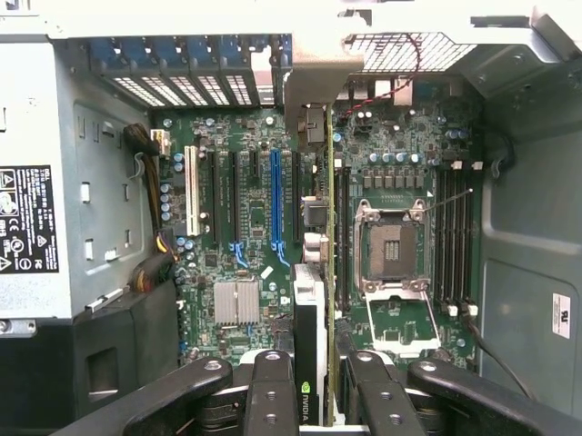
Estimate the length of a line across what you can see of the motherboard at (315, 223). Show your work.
True size ≈ 31.7 cm
Edges: (164, 223), (478, 223)
Apparent size = 478 − 164 = 314 px
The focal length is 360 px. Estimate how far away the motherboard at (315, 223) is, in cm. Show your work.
Distance = focal length × true size / apparent size = 360 × 31.7 / 314 = 36.3 cm
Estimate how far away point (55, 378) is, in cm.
21.6
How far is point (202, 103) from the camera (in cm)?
33.1
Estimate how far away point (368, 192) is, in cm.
35.7
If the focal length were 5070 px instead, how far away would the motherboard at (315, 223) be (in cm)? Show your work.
Distance = focal length × true size / apparent size = 5070 × 31.7 / 314 = 511.8 cm
